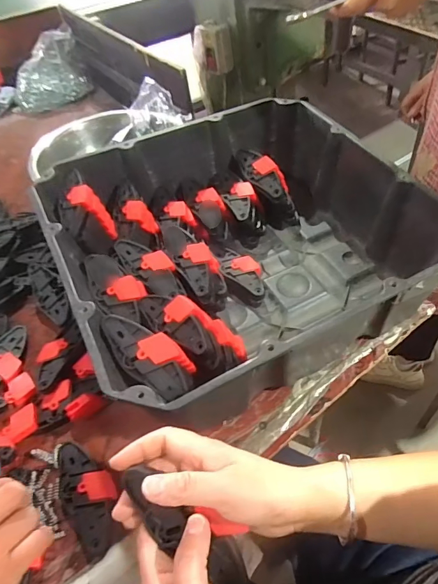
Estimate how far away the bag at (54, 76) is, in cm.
95.9
